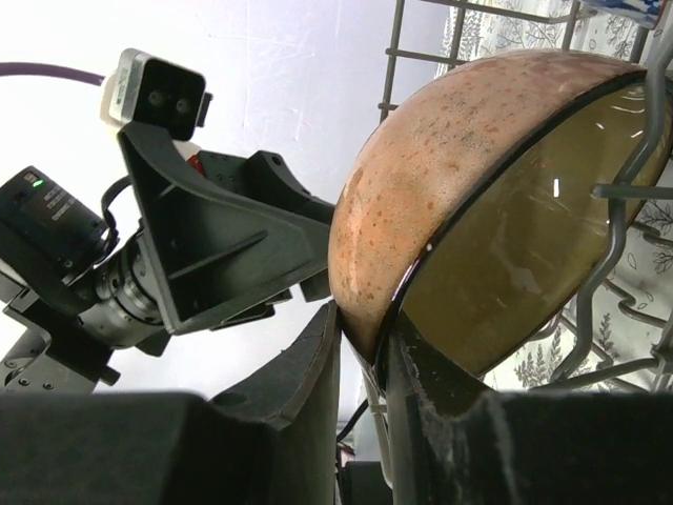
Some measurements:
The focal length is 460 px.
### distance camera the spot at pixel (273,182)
The camera is 11.1 in from the spot at pixel (273,182).

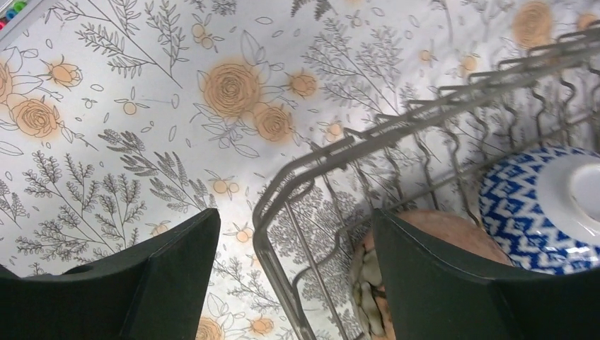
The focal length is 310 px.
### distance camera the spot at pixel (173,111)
The camera is 9.1 in from the spot at pixel (173,111).

